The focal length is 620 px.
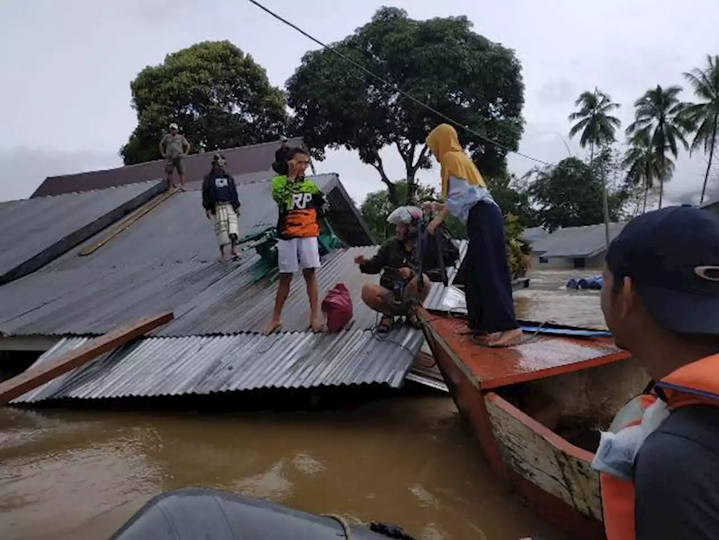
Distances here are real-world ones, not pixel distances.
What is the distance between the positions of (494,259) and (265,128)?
23.9m

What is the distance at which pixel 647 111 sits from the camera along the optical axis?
136 ft

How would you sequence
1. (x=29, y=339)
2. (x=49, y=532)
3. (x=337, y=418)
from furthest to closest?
(x=29, y=339)
(x=337, y=418)
(x=49, y=532)

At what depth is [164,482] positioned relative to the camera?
13.1ft

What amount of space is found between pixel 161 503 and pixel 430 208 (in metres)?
3.61

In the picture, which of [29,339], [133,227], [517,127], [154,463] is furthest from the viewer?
[517,127]

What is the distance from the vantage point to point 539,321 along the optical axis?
527cm

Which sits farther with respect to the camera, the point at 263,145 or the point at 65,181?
the point at 65,181

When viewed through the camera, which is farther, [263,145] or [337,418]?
[263,145]

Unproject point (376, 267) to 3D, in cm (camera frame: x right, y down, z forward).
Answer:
(15, -2, 570)

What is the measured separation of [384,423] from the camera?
5000mm

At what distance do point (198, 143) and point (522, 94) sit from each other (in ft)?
44.2

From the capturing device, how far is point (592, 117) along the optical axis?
43.6 m

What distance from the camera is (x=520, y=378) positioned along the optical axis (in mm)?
3469

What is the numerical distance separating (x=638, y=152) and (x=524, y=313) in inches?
1350

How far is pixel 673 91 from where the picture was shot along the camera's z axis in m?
40.9

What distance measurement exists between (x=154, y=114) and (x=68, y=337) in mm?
18669

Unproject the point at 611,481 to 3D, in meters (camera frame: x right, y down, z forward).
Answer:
(0.45, 0.38, 1.11)

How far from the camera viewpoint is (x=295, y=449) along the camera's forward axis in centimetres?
452

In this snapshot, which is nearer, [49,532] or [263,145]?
[49,532]

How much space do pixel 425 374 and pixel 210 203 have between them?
15.5 feet

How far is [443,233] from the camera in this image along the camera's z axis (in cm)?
518

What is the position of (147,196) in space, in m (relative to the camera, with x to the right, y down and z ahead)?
(-4.43, -1.53, 13.00)
